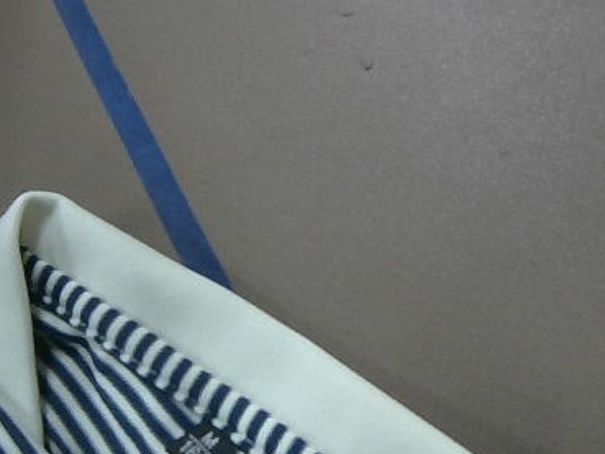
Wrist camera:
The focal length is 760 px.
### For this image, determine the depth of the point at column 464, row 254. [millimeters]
207 mm, roughly.

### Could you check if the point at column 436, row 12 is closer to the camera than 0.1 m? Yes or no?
no

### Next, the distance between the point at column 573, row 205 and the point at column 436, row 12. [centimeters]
Around 7.5 cm.

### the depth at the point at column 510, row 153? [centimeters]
The camera is 21.3 cm from the point at column 510, row 153.

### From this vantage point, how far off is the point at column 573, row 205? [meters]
The camera is 0.204 m from the point at column 573, row 205.

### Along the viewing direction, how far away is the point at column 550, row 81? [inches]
I'd say 8.6 in.

